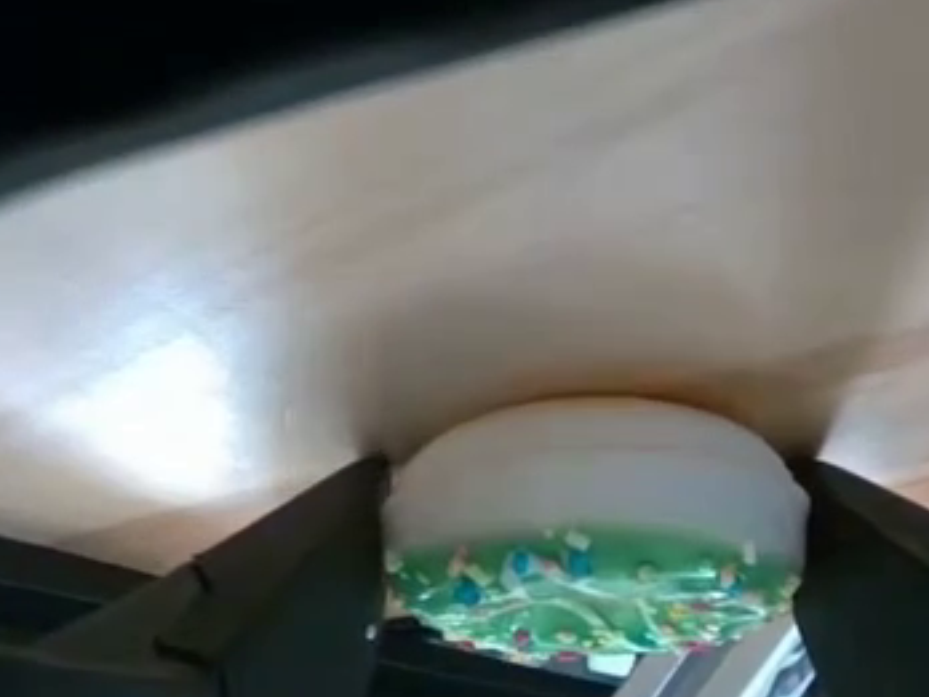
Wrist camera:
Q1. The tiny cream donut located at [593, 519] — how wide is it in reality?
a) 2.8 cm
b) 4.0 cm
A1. a)

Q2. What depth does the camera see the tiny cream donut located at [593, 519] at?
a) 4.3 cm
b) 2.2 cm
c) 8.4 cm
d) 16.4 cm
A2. c)

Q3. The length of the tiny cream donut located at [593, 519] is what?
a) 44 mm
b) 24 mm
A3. a)

